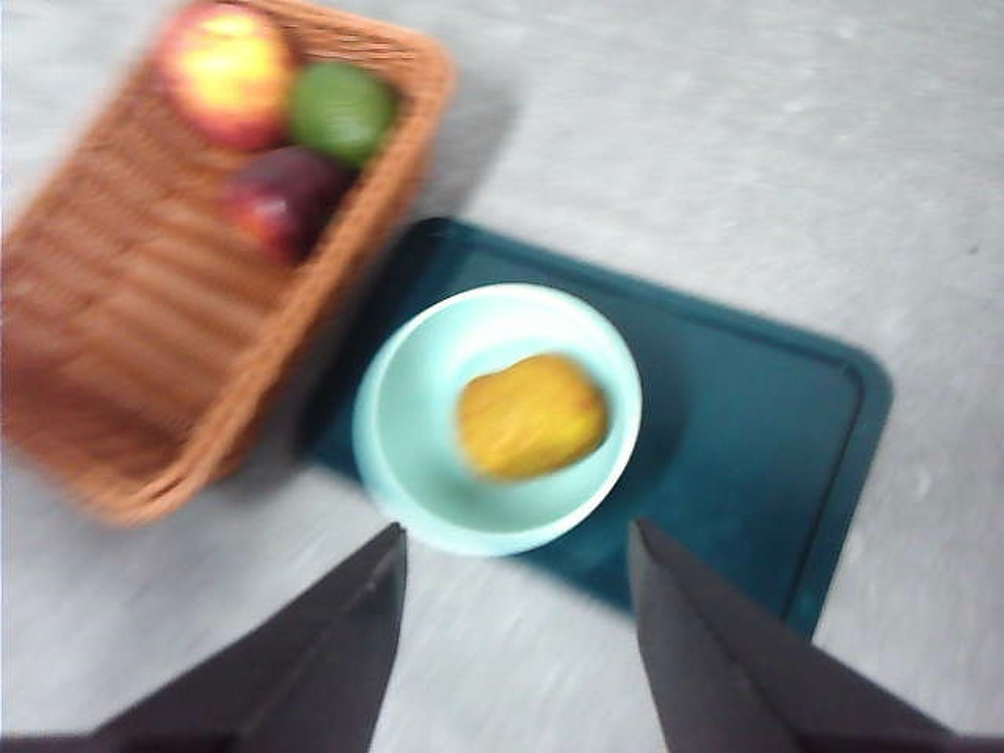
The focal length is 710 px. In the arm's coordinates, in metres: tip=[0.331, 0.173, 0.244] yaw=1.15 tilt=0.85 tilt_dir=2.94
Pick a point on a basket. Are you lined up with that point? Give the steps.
Basket: pixel (173, 314)
Where the gripper would land if it went straight down: (628, 652)
Error right in the picture ≈ -0.248 m
Error up in the picture ≈ 0.183 m
Picture right, in the arm's axes = (cos(yaw), sin(yaw)) = (cos(1.15), sin(1.15)) = (0.408, 0.913)
Picture up, in the arm's axes = (-sin(yaw), cos(yaw)) = (-0.913, 0.408)
Move = error right · picture right + error up · picture up = -0.248 · (0.408, 0.913) + 0.183 · (-0.913, 0.408) = (-0.268, -0.152) m
Target = tip + move = (0.331, 0.173) + (-0.268, -0.152) = (0.063, 0.021) m
Distance to move = √((-0.268)² + (-0.152)²) = 0.308 m
Lined up (within 0.02 m)? 0.308 ≥ 0.02, so no
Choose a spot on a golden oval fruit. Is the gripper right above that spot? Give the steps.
Golden oval fruit: pixel (342, 113)
Where the gripper would land if it went straight down: (628, 652)
Error right in the picture ≈ -0.126 m
Error up in the picture ≈ 0.257 m
Picture right, in the arm's axes = (cos(yaw), sin(yaw)) = (cos(1.15), sin(1.15)) = (0.408, 0.913)
Picture up, in the arm's axes = (-sin(yaw), cos(yaw)) = (-0.913, 0.408)
Move = error right · picture right + error up · picture up = -0.126 · (0.408, 0.913) + 0.257 · (-0.913, 0.408) = (-0.286, -0.010) m
Target = tip + move = (0.331, 0.173) + (-0.286, -0.010) = (0.045, 0.163) m
Distance to move = √((-0.286)² + (-0.010)²) = 0.286 m
Lined up (within 0.02 m)? 0.286 ≥ 0.02, so no
